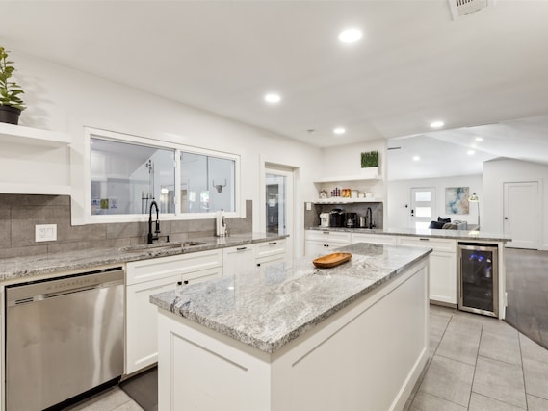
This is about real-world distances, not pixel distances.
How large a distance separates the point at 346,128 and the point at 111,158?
3030mm

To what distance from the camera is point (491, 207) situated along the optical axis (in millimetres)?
8294

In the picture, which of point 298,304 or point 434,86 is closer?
point 298,304

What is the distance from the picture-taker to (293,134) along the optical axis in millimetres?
4402

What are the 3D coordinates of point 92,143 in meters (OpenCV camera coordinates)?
(-1.62, -0.55, 2.54)

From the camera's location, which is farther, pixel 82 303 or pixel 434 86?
pixel 434 86

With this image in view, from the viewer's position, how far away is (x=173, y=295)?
48.8 inches

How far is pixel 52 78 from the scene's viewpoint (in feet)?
7.44

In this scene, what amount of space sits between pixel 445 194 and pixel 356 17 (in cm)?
1097

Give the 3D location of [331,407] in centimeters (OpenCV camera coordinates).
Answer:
(23, 81, 110)

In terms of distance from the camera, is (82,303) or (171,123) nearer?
(82,303)

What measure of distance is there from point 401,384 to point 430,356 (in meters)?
0.88

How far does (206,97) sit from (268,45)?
1174 mm

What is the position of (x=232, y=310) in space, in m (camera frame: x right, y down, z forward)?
(-0.15, 0.39, 1.05)

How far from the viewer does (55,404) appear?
6.02ft

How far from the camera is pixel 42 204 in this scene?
219 centimetres

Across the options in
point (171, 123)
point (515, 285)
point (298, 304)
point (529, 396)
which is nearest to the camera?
point (298, 304)

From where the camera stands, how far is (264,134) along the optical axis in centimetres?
418

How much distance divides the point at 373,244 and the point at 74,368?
2.52m

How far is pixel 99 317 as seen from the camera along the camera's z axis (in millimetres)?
2008

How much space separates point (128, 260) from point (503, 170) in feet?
33.6

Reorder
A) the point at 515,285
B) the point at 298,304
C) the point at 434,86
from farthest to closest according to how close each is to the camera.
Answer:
1. the point at 515,285
2. the point at 434,86
3. the point at 298,304

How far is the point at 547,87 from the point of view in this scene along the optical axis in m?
2.53
